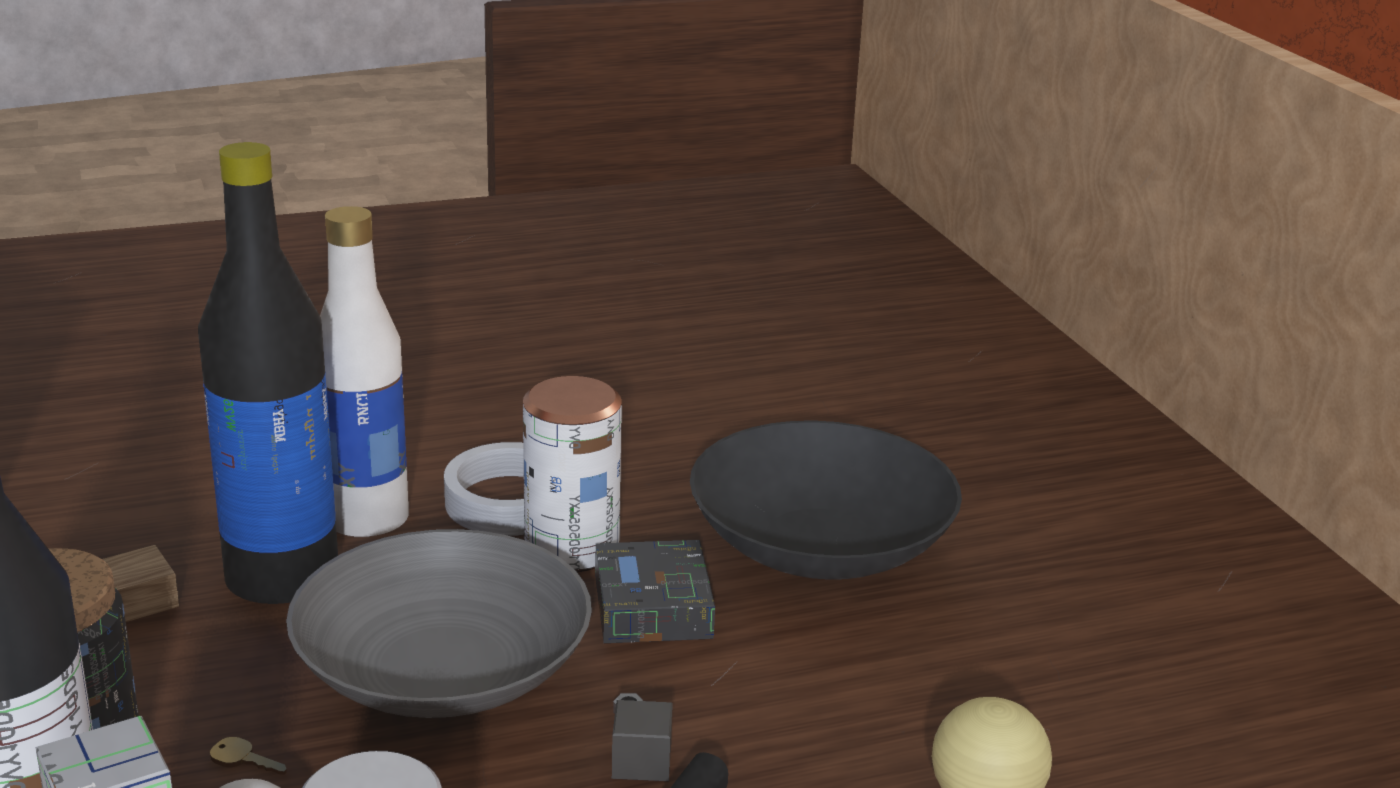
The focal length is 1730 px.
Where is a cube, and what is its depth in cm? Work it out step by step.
Position in the image: (642, 740)
Edges: (612, 739), (670, 741)
Apparent size = sqrt((670 - 612)**2 + (741 - 739)**2) = 58 px
True size ~ 3.3 cm
Depth = focal length * true size / apparent size = 1730 * 3.3 / 58 = 98.4 cm
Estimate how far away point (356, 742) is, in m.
1.016
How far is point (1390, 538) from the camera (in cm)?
118.8
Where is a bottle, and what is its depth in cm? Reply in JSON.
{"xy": [362, 384], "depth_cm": 116.3}
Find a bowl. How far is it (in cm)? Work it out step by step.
Position in the image: (439, 621)
Edges: (288, 633), (590, 613)
Apparent size = sqrt((590 - 288)**2 + (633 - 613)**2) = 303 px
True size ~ 18.4 cm
Depth = focal length * true size / apparent size = 1730 * 18.4 / 303 = 105.1 cm
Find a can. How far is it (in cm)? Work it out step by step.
Position in the image: (572, 467)
Edges: (524, 474), (619, 474)
Apparent size = 619 - 524 = 95 px
True size ~ 6.4 cm
Depth = focal length * true size / apparent size = 1730 * 6.4 / 95 = 116.5 cm
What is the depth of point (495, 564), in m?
1.140
